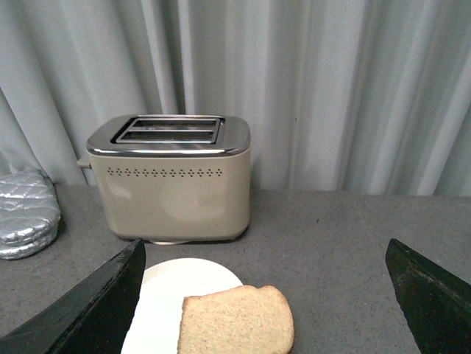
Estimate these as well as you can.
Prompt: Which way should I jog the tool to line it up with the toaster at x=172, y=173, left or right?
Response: left

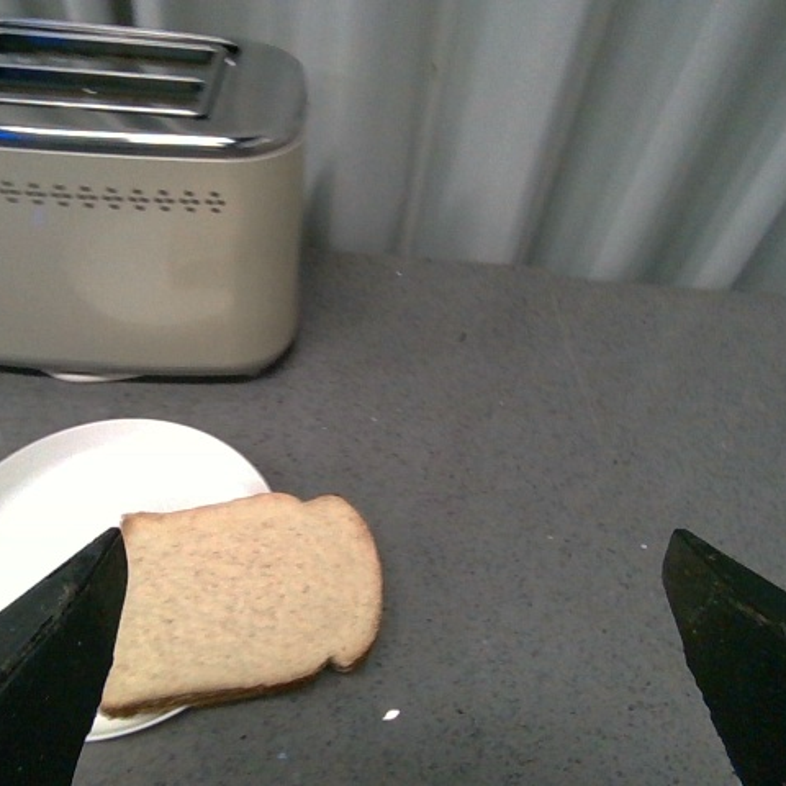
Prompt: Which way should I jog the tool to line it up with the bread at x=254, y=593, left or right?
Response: left

